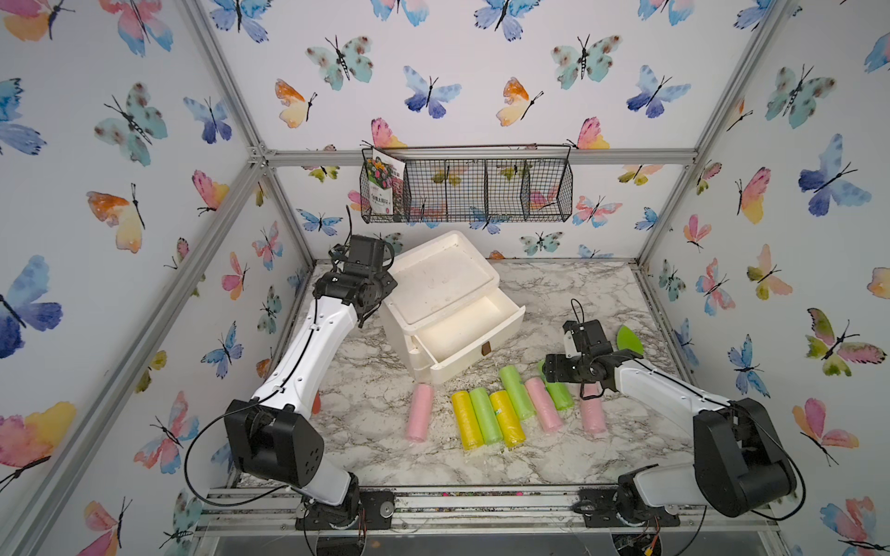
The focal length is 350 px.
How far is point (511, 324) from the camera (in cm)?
79.7
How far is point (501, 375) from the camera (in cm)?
94.2
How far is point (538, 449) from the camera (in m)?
0.837
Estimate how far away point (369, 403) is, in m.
0.910
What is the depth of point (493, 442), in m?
0.825
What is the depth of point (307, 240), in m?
1.190
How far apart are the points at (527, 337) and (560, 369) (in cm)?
22.7
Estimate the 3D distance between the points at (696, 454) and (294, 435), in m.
0.516
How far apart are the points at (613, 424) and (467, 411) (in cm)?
36.8
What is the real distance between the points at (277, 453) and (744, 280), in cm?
99.1
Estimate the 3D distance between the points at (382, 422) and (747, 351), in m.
0.887
